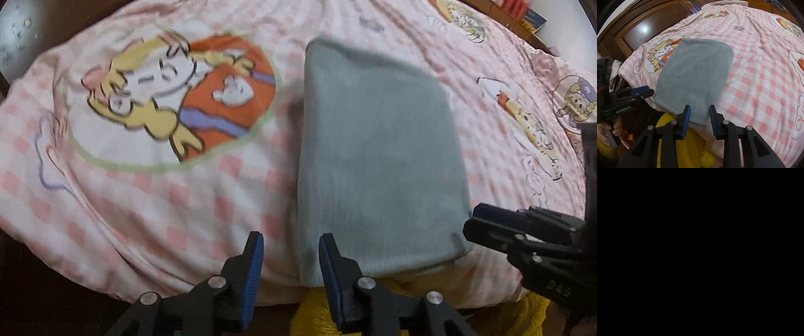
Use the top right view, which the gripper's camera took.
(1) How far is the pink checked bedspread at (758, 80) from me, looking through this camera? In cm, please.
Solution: 13.3 cm.
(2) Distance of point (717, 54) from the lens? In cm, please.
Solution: 14.9 cm.
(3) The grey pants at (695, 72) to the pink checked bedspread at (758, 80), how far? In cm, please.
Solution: 13.3 cm.
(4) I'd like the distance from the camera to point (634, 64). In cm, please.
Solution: 27.5 cm.
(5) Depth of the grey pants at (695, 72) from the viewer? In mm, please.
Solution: 153 mm.
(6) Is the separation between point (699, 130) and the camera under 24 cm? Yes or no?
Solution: Yes.
